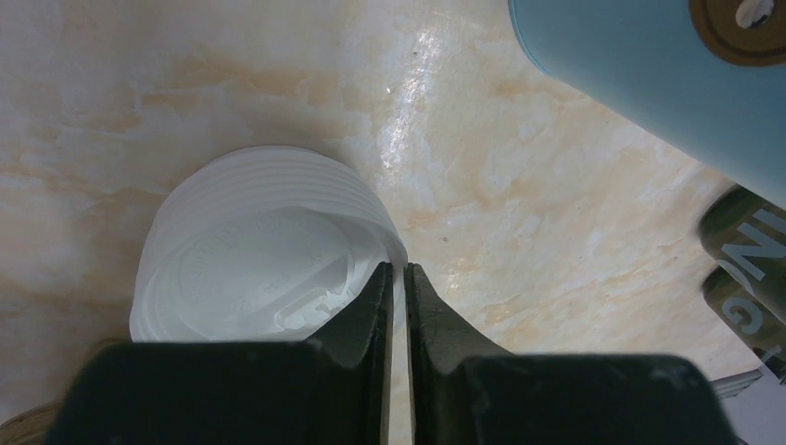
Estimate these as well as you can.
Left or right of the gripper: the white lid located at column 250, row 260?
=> left
